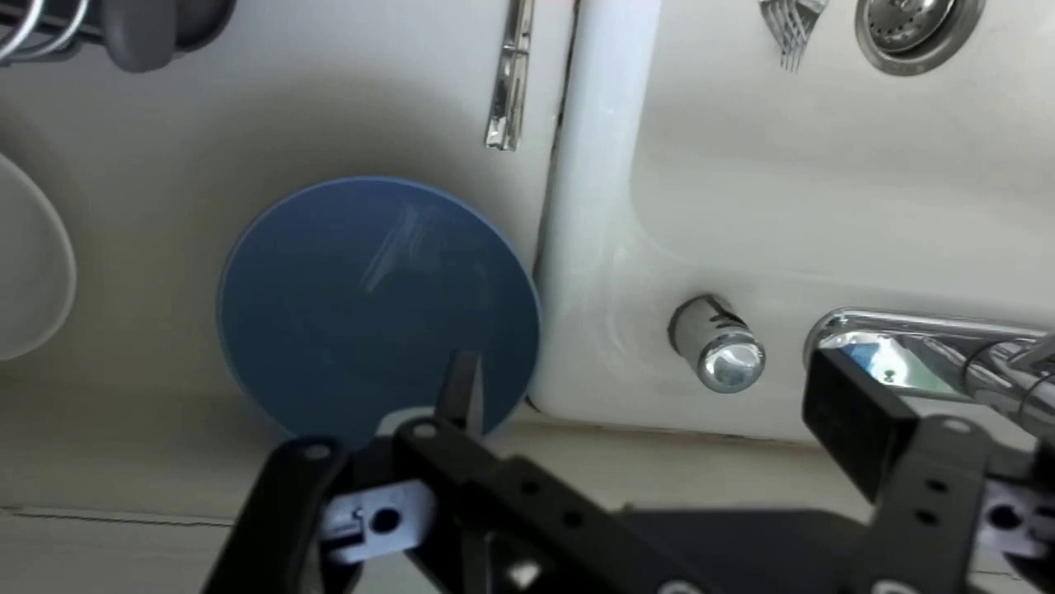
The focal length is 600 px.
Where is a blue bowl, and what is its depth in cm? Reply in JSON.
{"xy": [375, 281], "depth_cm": 35.6}
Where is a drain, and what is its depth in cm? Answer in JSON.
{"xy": [913, 31], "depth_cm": 53.9}
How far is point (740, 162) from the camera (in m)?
0.528
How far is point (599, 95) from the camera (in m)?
0.341
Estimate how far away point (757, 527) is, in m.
0.093
